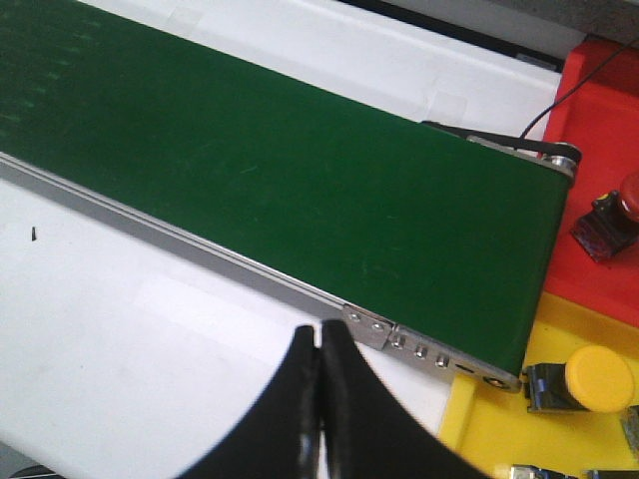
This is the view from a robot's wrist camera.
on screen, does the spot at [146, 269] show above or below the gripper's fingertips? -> In the photo, the spot at [146, 269] is above the gripper's fingertips.
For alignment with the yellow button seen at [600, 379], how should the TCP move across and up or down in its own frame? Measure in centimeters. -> To center the yellow button seen at [600, 379] on the tool axis, the gripper moves 15.7 cm right and 10.5 cm down.
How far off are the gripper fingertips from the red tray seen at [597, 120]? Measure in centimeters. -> roughly 43.1 cm
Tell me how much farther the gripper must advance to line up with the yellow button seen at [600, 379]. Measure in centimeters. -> 12.8 cm more.
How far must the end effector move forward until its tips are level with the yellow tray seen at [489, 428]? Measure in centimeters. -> Something like 16.7 cm.
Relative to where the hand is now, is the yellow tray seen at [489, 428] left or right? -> Right, no doubt.
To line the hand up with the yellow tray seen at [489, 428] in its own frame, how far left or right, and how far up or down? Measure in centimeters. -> The sideways and vertical offset from the gripper's axis to the yellow tray seen at [489, 428] is 11.6 cm right and 17.5 cm down.
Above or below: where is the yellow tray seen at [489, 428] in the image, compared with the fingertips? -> In the image, the yellow tray seen at [489, 428] is below the fingertips.
